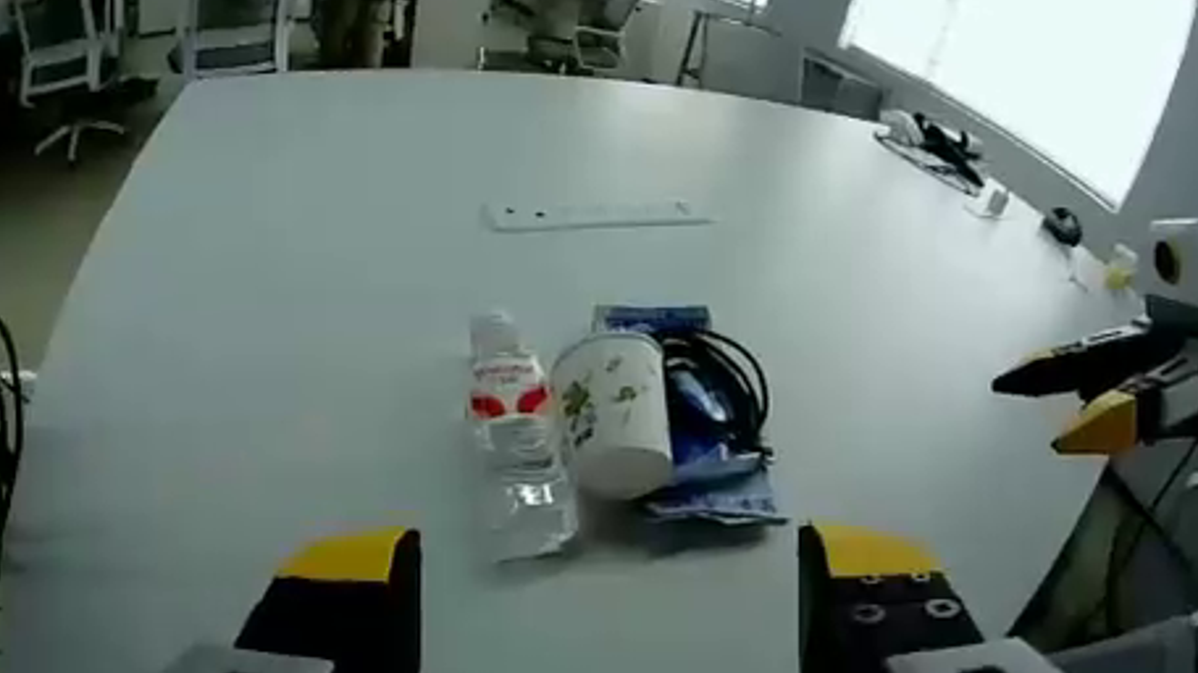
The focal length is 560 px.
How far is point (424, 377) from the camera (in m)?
0.38
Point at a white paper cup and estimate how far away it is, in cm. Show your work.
Pixel: (608, 379)
Opposite edges: (603, 332), (619, 497)
Size in the image = √((619 - 603)² + (497 - 332)²) = 166 px
Real size ≈ 9.7 cm
Depth = focal length × real size / size in the image = 560 × 9.7 / 166 = 32.7 cm
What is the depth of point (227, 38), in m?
1.74
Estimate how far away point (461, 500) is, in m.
0.31
